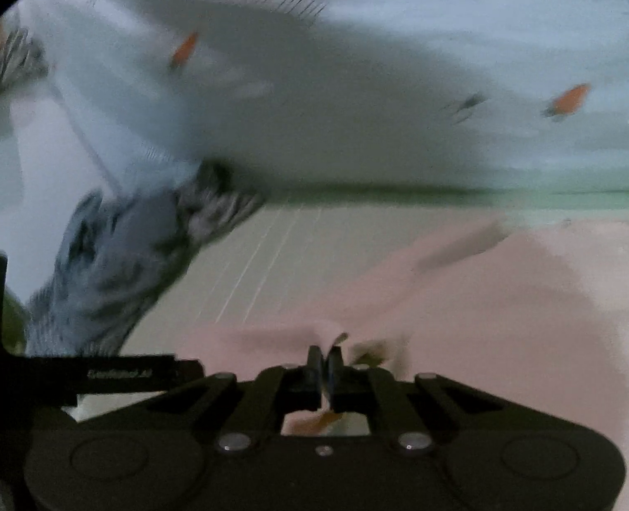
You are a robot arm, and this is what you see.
Subtracting the depth of the spot at pixel (349,494) from that of the gridded mat at (288,247) gives 38.3 cm.
The z-distance from the camera to the pink garment at (465,305) is 25.9 cm.
From the lens, the spot at pixel (482,302) is about 25.4 cm away.
The spot at pixel (423,107) appears at a camera distance of 30.4 cm.
The 3D distance between the gridded mat at (288,247) and the pink garment at (465,305) comes to 24.7 cm.
In this photo, of the spot at pixel (133,57) and the spot at pixel (464,357), the more distant one is the spot at pixel (133,57).
Comparing the spot at pixel (570,397) and the spot at pixel (269,317), the more distant object is the spot at pixel (269,317).
